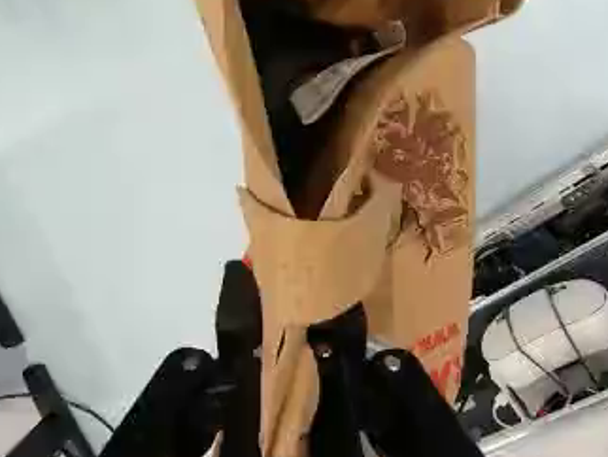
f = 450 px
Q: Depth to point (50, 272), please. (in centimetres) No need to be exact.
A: 133 cm.
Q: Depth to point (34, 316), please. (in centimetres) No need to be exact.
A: 142 cm.
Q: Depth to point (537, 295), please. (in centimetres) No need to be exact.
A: 59 cm.
